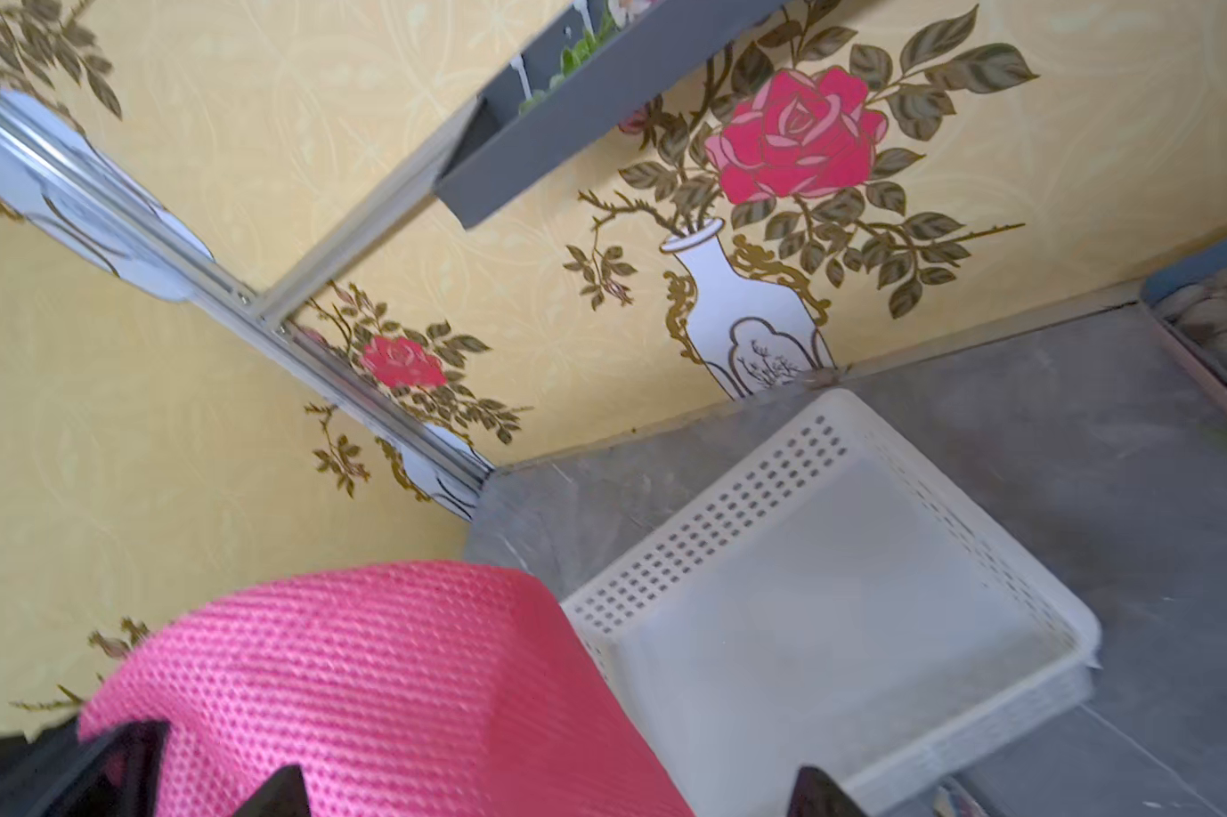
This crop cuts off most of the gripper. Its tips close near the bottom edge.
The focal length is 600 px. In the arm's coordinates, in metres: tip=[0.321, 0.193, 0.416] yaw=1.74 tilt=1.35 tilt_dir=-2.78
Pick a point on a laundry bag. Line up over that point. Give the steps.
Laundry bag: at (405, 752)
Spot straight below the gripper: below the image
Gap right in the image ≈ -0.063 m
Gap up in the image ≈ 0.029 m
Image right, in the arm's axes = (cos(yaw), sin(yaw)) = (cos(1.74), sin(1.74)) = (-0.168, 0.986)
Image up, in the arm's axes = (-sin(yaw), cos(yaw)) = (-0.986, -0.168)
Move = gap right × image right + gap up × image up = -0.063 × (-0.168, 0.986) + 0.029 × (-0.986, -0.168) = (-0.018, -0.067) m
Target = tip + move = (0.321, 0.193) + (-0.018, -0.067) = (0.303, 0.126) m
Length of the move = √((-0.018)² + (-0.067)²) = 0.069 m
Lined up to begin with (within 0.02 m)? 0.069 ≥ 0.02, so no
